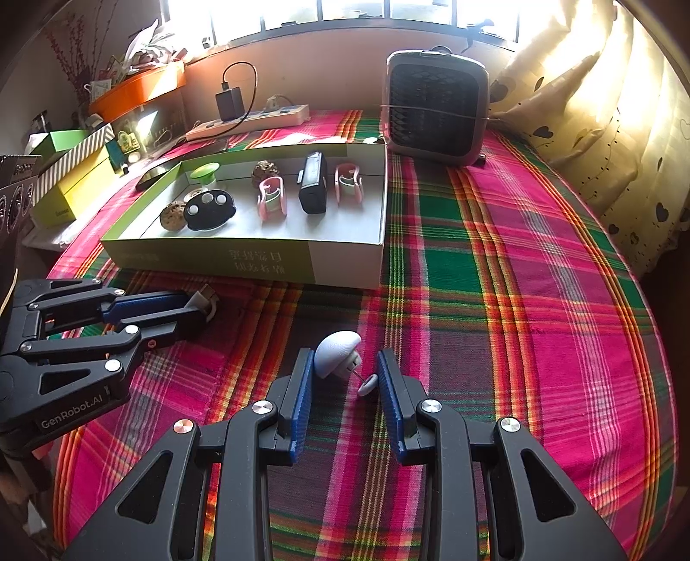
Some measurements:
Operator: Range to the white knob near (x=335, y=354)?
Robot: About 10.7cm
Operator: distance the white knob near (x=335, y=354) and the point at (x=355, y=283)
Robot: About 5.5cm
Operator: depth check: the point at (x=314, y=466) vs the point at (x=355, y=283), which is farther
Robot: The point at (x=355, y=283)
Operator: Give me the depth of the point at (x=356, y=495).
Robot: About 8.8cm
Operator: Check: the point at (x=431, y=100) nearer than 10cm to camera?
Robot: No
